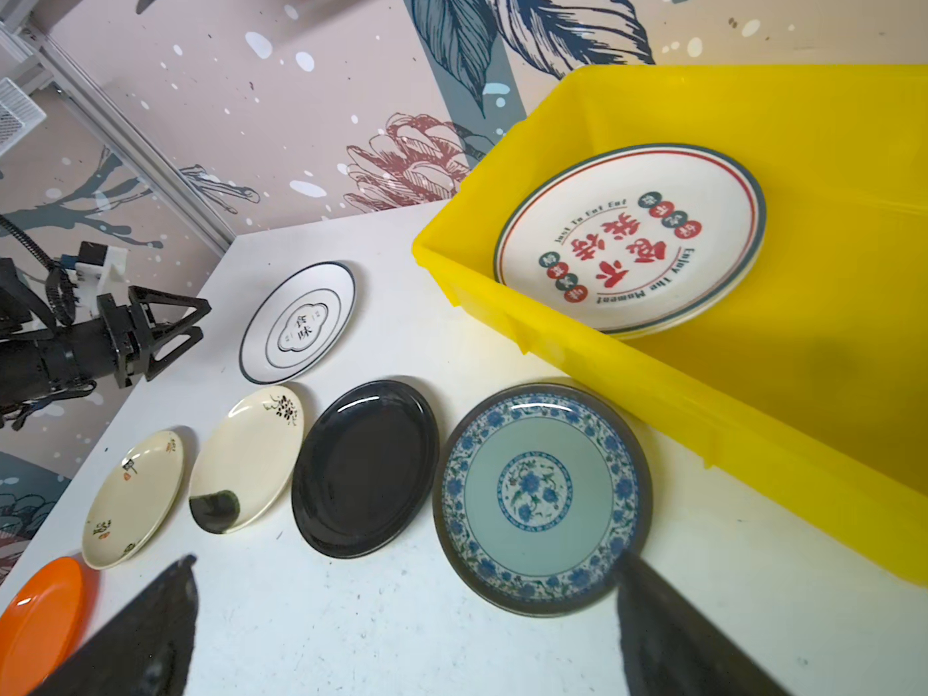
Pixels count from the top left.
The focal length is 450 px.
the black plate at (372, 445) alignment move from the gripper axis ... left: 2.9 centimeters, down: 19.1 centimeters
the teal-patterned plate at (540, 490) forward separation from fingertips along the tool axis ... 17.4 centimeters
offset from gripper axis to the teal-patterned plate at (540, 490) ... right: 9.7 centimeters, down: 15.6 centimeters
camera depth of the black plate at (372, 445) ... 41.2 centimeters
